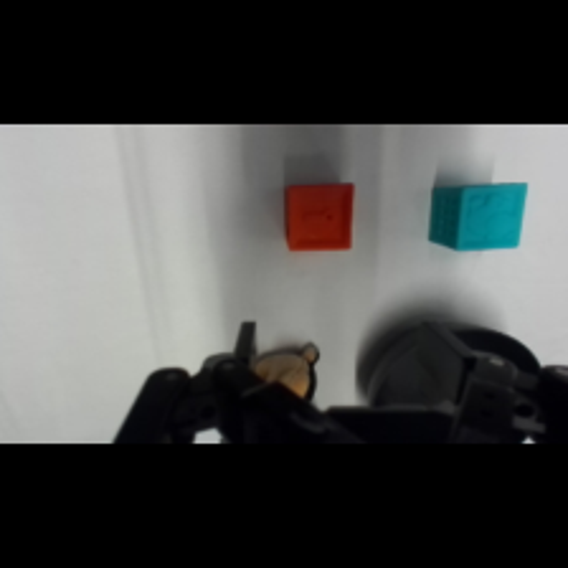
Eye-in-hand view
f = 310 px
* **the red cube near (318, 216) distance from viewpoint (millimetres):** 268
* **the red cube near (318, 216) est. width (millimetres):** 55
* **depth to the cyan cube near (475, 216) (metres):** 0.269
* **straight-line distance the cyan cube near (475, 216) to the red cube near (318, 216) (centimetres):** 13.8
